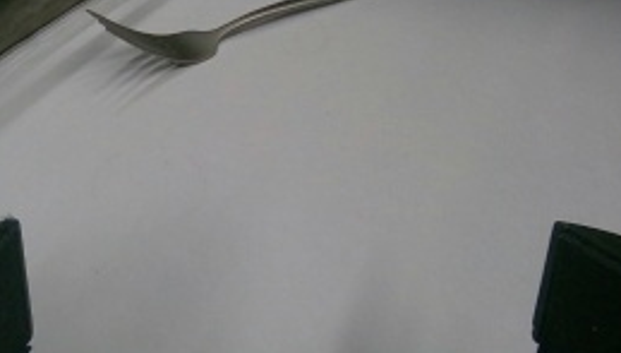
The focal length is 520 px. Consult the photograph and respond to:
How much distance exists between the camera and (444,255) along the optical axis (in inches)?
7.22

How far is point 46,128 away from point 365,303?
0.13 m

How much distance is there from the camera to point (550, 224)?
0.670 feet

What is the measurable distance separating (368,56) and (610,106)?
11.6 cm

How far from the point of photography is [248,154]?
0.20 m

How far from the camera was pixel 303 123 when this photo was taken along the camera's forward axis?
21.7 cm

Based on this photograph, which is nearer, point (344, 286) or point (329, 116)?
point (344, 286)

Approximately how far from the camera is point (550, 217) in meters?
0.21

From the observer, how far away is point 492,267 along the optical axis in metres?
0.18

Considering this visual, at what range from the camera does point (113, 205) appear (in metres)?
0.17

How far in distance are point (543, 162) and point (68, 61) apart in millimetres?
204

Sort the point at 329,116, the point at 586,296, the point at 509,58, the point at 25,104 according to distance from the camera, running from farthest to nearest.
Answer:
the point at 509,58
the point at 329,116
the point at 25,104
the point at 586,296

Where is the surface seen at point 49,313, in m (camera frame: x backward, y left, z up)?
(-0.138, 0.075, -0.039)

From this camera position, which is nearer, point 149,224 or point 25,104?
point 149,224

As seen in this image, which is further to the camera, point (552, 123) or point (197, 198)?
point (552, 123)

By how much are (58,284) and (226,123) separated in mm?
92

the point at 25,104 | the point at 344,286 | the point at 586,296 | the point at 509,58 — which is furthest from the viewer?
the point at 509,58

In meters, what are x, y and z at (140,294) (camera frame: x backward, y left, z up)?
(-0.148, 0.051, -0.035)

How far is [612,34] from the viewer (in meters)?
0.32

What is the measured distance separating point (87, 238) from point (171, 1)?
0.497ft

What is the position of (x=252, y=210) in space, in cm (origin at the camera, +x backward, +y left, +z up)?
(-18.0, 2.0, -1.2)

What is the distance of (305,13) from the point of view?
277 millimetres

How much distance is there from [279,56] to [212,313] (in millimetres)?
136
